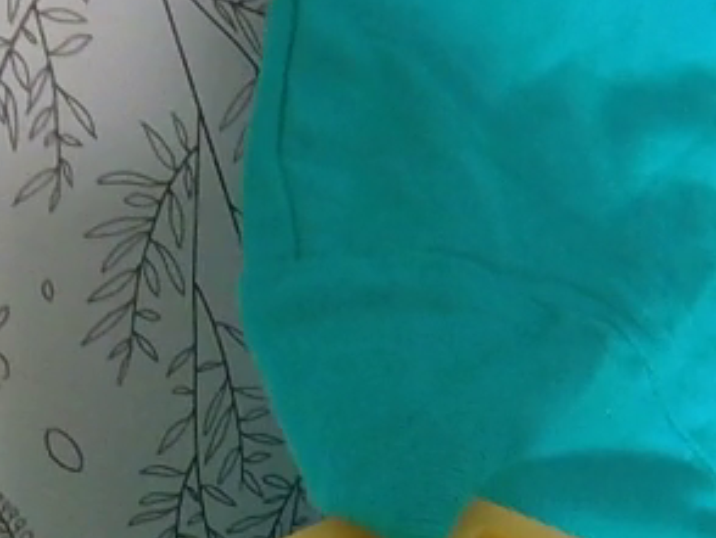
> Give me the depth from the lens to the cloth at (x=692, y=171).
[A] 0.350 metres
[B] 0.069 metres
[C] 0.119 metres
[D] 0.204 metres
D
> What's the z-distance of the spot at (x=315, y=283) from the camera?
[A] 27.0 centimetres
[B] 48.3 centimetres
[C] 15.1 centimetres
C
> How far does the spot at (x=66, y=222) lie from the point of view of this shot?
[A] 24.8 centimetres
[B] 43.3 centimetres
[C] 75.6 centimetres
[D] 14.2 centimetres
D
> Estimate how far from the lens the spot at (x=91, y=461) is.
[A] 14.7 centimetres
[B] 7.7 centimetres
A
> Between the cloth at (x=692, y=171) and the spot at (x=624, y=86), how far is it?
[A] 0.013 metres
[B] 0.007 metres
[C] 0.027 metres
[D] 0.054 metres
C
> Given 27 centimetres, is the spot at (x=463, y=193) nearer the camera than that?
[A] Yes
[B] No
A
